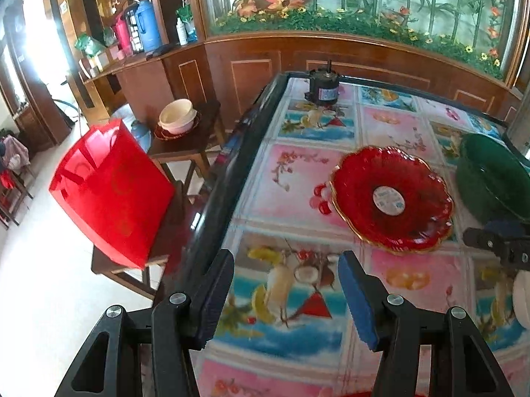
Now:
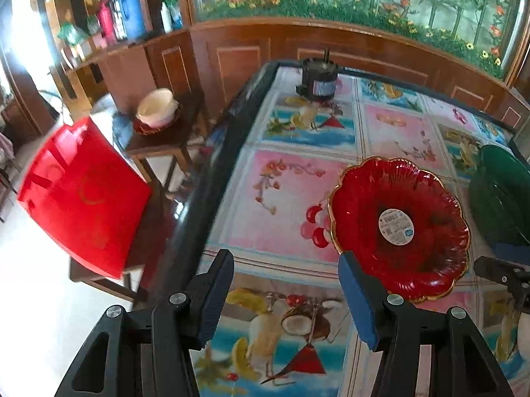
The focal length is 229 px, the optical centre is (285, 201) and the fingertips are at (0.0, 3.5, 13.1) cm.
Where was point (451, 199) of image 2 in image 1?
[436, 178]
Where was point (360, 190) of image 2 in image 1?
[357, 172]
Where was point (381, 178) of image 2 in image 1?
[375, 163]
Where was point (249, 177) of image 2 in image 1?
[267, 164]
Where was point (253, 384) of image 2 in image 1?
[269, 326]
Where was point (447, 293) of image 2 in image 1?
[433, 249]
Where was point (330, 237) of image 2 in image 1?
[333, 207]
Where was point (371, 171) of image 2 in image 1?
[366, 157]
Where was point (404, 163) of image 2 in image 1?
[394, 150]
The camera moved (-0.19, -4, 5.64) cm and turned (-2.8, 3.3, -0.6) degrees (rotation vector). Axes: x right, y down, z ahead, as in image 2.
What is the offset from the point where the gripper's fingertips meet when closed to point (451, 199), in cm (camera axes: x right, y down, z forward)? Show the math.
Same point in image 1: (436, 178)
Lens distortion: too large to triangulate
Depth ≈ 21.1 cm
Right of the camera ≈ 19.0 cm
Down from the camera ≈ -0.2 cm
Offset = (right, down, depth) − fingertips = (19.0, -0.2, 21.1) − (0.0, 3.5, 13.1) = (19.0, -3.7, 8.0) cm
Between the fingers? no
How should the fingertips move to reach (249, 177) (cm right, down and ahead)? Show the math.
Same point in image 1: (267, 164)
Lens distortion: small
With the camera's turn undone = (267, 164) rotated by (2.8, -3.3, 0.6) degrees = (254, 152)
Disparity in y = 152 − 177 = -25 px
Pixels from centre = 152 − 201 = -49 px
Depth = (focal length × move down − pixels from centre × move ahead) ÷ disparity = (229 × (-4) − (-49) × 5.64) ÷ (-25) = (-916 − (-276.36)) ÷ (-25) = -639.64 ÷ (-25) = 25.6 cm
Right of the camera = (x − centre x) × depth ÷ focal length = (249 − 285) × 25.6 ÷ 229 = -4.0 cm
Down from the camera = (y − centre y) × depth ÷ focal length = (177 − 201) × 25.6 ÷ 229 = -2.7 cm
Offset = (right, down, depth) − fingertips = (-4.0, -2.7, 25.6) − (0.0, 3.5, 13.1) = (-4.0, -6.2, 12.5) cm
Between the fingers? no
